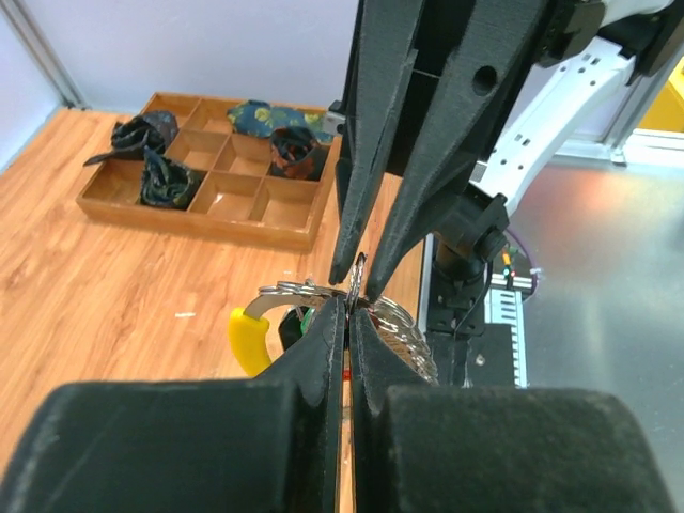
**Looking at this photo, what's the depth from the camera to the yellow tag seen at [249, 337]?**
Around 192 mm.

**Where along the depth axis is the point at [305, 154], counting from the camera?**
Around 615 mm.

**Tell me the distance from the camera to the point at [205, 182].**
Around 612 mm.

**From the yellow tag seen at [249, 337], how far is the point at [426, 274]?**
Around 403 mm.

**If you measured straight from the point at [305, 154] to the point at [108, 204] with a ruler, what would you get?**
Around 289 mm.

